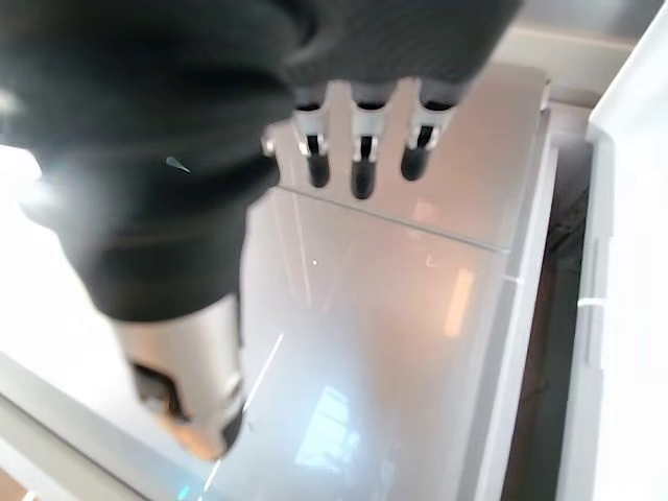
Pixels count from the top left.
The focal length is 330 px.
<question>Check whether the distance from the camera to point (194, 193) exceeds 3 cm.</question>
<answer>Yes</answer>
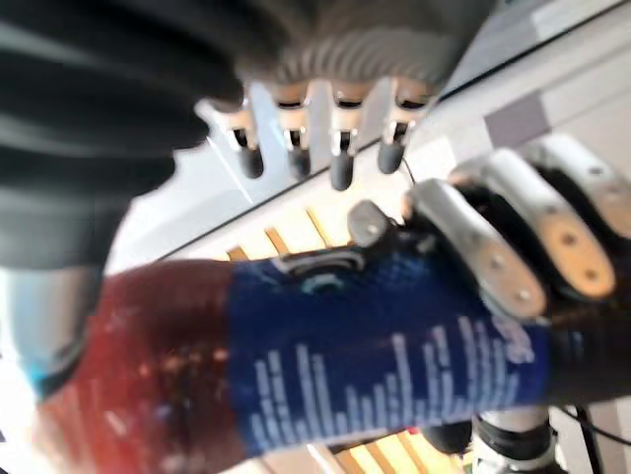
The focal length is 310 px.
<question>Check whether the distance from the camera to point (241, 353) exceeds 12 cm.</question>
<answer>No</answer>
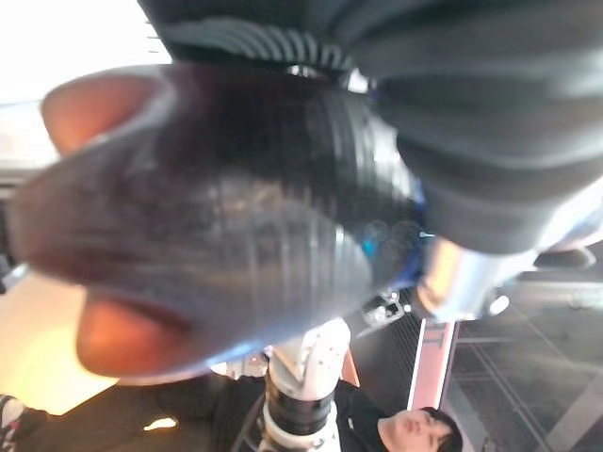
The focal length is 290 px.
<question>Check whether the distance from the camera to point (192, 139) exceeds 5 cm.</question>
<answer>Yes</answer>
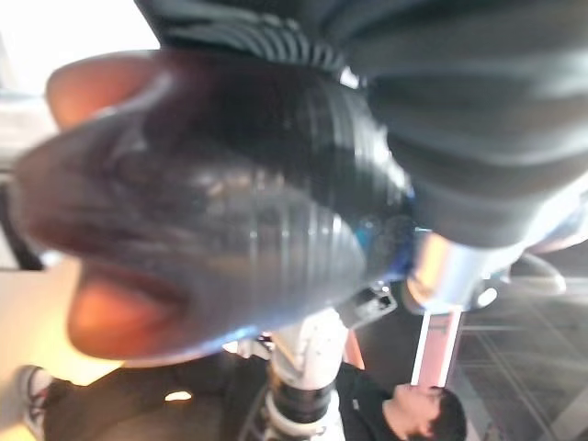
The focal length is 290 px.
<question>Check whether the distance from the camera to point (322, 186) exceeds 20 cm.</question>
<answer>No</answer>
